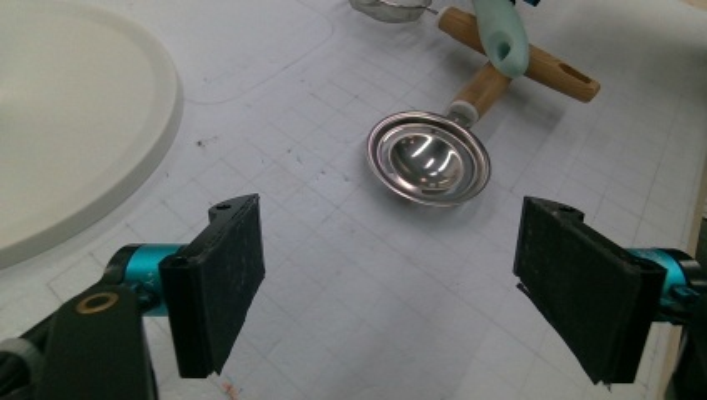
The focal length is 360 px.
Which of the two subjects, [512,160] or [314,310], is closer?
[314,310]

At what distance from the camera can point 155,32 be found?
266 millimetres

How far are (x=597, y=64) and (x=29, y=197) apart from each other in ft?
1.329

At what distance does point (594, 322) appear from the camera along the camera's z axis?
73 millimetres

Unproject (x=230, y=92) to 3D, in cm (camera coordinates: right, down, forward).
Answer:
(-8.1, -7.1, 23.9)

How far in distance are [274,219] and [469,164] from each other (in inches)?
4.54

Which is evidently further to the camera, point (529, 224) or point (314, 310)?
point (314, 310)

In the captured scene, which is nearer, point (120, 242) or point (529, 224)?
point (529, 224)

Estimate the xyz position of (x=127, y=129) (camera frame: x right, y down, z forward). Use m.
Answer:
(-0.125, -0.039, 0.199)

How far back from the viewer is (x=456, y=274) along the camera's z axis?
7.24 inches

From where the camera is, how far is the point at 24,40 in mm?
227

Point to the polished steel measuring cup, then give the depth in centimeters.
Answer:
[429, 157], 21.2 centimeters

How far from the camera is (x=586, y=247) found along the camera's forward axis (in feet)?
0.249

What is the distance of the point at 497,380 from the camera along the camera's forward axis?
15.8cm

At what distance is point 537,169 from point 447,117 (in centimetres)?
6.7

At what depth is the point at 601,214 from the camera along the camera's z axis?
0.217 metres

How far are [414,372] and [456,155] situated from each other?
12.1 cm

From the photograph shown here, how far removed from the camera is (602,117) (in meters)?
0.269
